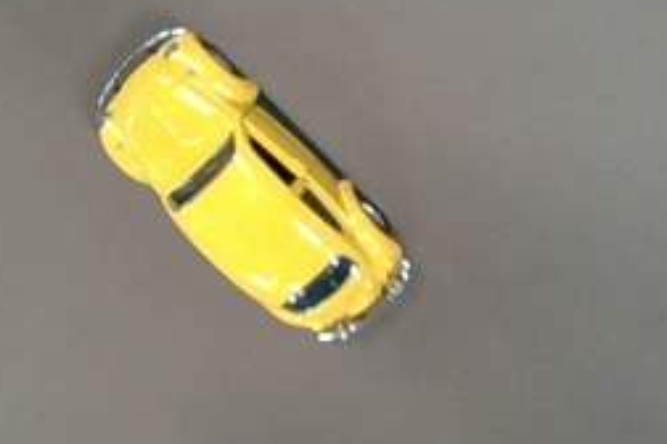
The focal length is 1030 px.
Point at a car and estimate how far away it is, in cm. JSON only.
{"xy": [189, 128], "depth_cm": 30.6}
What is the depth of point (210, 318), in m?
0.355
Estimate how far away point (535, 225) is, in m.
0.325
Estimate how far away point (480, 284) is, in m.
0.334
